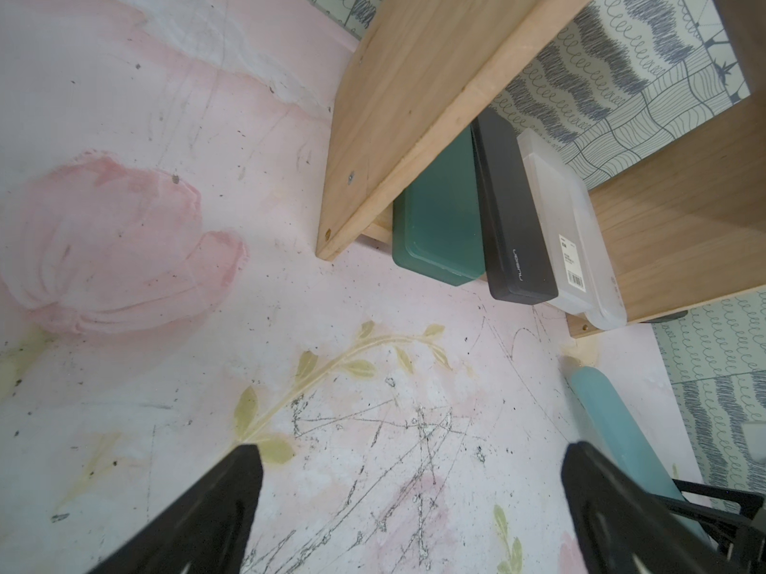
Input: With columns numbered from the right edge, is the column shift that would bring the black case at 519,270 to the centre positive or negative?
Output: positive
Input: If the black case at 519,270 were slid sideways to the nearer side edge of the photo, which edge would it reach, right or left?
Output: right
